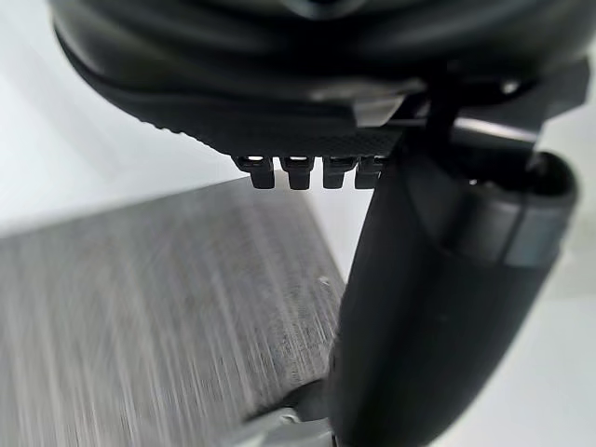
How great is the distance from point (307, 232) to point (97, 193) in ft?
1.491

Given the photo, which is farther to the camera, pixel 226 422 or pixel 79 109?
pixel 226 422

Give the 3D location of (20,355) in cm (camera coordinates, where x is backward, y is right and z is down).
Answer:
(-48.1, -52.0, 21.1)

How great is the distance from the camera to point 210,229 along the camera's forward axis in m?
0.628

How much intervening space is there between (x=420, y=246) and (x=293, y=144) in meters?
0.039

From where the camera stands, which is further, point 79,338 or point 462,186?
point 79,338

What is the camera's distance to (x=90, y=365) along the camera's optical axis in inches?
19.71

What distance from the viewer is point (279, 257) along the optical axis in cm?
63.8

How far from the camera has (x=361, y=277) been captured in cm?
6.8

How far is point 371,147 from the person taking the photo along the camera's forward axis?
66 millimetres

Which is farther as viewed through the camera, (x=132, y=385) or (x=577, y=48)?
(x=132, y=385)

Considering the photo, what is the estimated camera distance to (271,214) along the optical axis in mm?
669

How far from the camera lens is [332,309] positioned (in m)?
0.623

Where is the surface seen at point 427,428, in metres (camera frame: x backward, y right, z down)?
(-0.066, 0.028, 0.045)

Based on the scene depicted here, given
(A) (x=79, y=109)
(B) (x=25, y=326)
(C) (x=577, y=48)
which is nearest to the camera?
(C) (x=577, y=48)

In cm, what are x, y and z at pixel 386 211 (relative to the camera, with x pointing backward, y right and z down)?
(-5.8, 1.6, -0.5)

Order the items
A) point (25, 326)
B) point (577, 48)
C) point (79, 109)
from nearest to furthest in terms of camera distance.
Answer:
point (577, 48) → point (79, 109) → point (25, 326)

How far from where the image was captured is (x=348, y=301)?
0.075m

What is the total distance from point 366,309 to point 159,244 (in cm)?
63.1

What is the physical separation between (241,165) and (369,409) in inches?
3.95

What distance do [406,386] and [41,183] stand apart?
68.3 cm

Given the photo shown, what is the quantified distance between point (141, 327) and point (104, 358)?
0.076 meters

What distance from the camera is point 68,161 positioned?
0.471 meters
